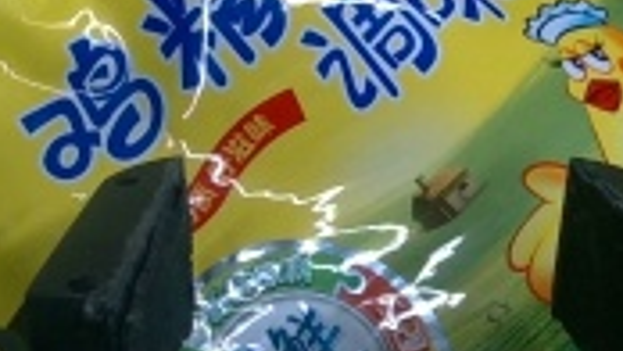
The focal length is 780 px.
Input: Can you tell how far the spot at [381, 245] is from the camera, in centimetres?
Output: 11.8 centimetres
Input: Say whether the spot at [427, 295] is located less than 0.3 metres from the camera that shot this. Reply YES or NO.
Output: YES
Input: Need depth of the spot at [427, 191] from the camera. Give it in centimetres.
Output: 12.1 centimetres
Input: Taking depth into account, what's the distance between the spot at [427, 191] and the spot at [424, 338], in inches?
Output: 0.9 inches
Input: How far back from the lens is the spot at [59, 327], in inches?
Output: 2.6 inches
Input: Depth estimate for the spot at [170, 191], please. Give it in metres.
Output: 0.088 metres
